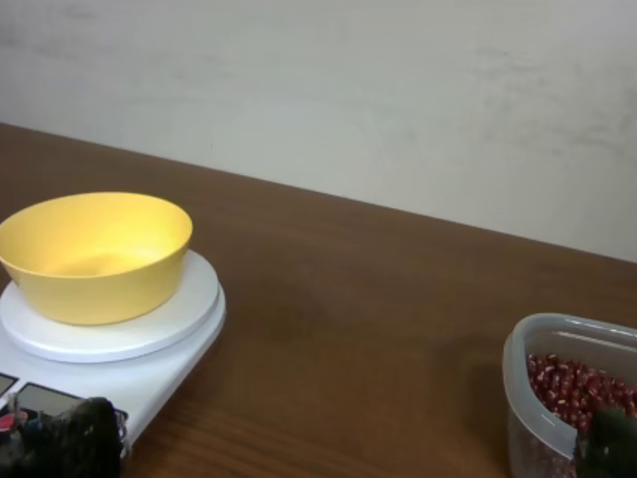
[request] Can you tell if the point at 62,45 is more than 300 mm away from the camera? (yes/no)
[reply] yes
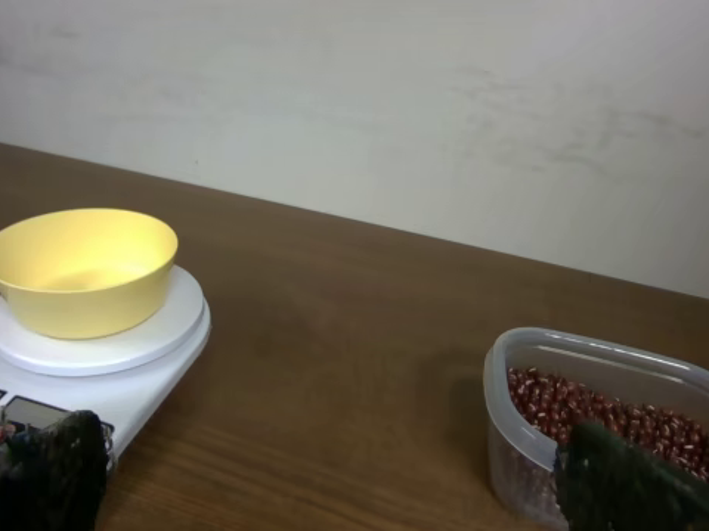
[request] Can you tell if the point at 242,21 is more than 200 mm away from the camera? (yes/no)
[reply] yes
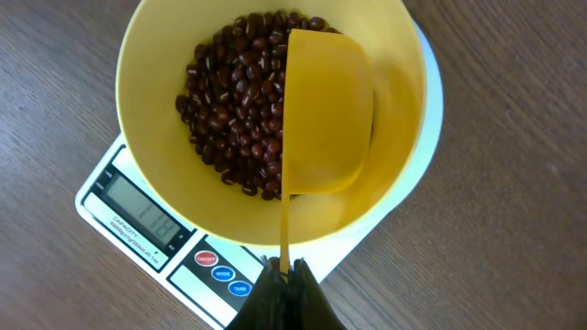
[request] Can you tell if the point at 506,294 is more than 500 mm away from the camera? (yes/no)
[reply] no
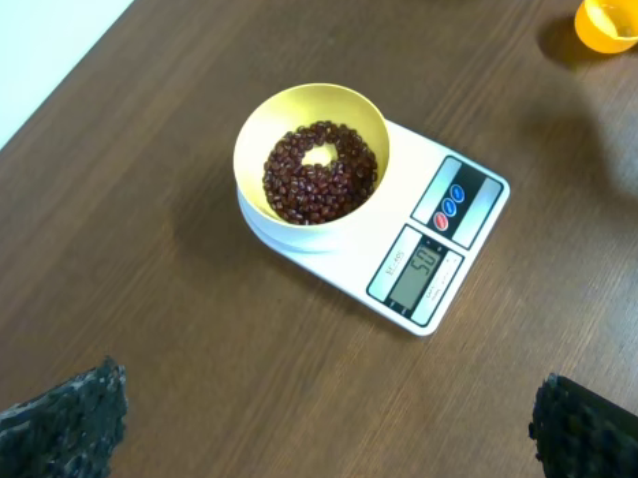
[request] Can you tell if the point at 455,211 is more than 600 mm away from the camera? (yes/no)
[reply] no
